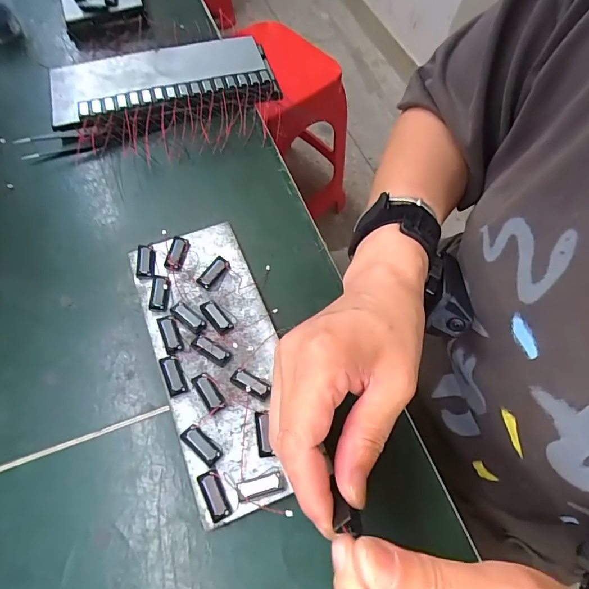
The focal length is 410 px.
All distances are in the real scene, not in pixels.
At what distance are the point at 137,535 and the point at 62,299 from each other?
17.1cm

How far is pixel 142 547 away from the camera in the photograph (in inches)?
9.24

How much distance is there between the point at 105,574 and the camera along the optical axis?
229mm

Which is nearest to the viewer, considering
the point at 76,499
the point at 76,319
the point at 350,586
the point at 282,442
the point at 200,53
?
the point at 350,586

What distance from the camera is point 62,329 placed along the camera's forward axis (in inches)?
11.59

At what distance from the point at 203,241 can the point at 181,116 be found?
137 mm

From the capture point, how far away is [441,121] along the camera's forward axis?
12.51 inches

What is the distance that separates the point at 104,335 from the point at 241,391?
0.11 metres

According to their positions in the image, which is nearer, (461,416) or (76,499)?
(76,499)

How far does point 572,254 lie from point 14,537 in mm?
343

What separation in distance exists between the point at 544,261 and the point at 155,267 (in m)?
0.26

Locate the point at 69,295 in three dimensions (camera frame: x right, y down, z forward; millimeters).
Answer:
(-166, 1, 305)

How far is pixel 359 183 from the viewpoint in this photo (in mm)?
1278

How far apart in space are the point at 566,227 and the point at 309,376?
155 millimetres

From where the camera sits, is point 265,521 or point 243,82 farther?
point 243,82

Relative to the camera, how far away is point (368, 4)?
1698 mm

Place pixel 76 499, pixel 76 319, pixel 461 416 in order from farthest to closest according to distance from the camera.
pixel 461 416 > pixel 76 319 > pixel 76 499

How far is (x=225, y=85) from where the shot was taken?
386 mm

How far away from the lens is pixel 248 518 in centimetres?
24.2

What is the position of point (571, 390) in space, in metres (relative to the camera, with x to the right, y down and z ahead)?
(0.152, 0.053, 0.225)

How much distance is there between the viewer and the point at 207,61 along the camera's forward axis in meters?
0.41

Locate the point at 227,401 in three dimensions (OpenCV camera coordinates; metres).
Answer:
(-0.043, 0.070, 0.268)

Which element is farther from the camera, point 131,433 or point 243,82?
point 243,82
